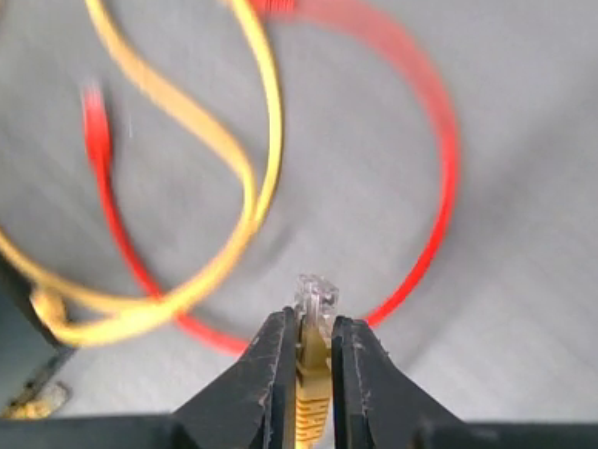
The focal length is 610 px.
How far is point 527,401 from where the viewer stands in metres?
0.29

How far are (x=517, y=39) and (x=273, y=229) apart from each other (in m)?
0.16

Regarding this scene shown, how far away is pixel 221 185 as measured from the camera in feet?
1.09

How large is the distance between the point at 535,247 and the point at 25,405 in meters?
0.29

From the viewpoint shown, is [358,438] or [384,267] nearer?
[358,438]

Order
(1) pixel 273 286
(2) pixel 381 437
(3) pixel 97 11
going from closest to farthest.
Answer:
(2) pixel 381 437, (1) pixel 273 286, (3) pixel 97 11

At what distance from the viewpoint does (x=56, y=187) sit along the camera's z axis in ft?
1.16

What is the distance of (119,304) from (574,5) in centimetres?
28.7

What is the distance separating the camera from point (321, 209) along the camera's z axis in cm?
32.1

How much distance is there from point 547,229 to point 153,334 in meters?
0.22

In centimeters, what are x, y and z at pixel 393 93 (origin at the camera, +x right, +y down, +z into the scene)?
(5.0, -6.8, 31.6)

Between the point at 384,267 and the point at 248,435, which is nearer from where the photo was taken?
the point at 248,435

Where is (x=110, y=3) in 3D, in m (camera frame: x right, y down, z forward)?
(-0.105, -0.123, 0.350)

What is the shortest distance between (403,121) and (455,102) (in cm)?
2.8

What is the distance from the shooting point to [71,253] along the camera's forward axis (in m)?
0.35

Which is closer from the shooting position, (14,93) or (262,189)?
(262,189)

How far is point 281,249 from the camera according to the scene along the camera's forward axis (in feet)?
1.06

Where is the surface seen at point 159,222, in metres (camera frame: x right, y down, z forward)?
(-0.077, -0.001, 0.339)

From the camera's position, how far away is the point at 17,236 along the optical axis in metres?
0.35

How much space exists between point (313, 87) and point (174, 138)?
0.08 meters

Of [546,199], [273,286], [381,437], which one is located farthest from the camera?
[273,286]

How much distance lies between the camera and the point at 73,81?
35.3cm

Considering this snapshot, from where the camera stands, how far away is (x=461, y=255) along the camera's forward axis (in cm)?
30.5
